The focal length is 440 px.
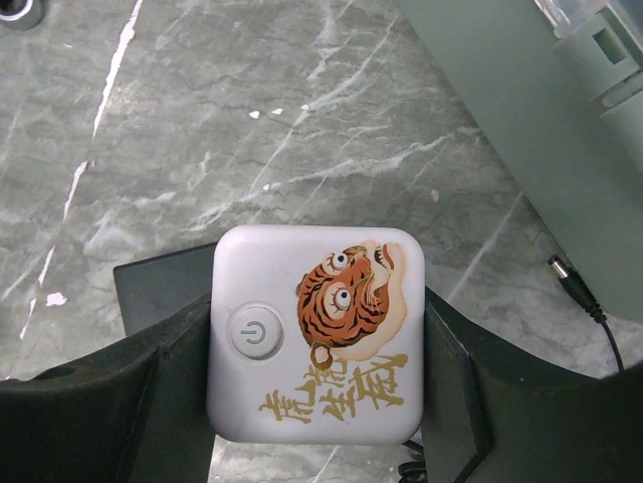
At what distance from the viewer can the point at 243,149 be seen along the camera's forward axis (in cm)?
20.5

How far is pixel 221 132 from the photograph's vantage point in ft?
0.676

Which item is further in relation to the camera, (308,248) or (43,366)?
(43,366)

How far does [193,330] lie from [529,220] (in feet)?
0.545

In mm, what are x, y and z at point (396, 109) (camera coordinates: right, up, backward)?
(36, 64, -209)

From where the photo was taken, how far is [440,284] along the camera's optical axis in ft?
0.656

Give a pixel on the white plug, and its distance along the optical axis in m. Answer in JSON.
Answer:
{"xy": [314, 333], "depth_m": 0.112}

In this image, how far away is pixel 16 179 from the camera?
20.2 cm

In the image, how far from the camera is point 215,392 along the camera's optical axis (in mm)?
113

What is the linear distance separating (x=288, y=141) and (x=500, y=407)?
16.5cm

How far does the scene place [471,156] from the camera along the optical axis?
0.678 feet

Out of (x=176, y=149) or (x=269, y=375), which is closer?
(x=269, y=375)

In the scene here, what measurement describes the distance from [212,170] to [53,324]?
0.318ft

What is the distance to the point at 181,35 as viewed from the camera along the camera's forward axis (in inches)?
8.29

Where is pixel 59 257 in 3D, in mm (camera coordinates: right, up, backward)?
(-117, -7, -199)

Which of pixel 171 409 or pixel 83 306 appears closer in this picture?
pixel 171 409

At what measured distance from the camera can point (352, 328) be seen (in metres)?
0.112
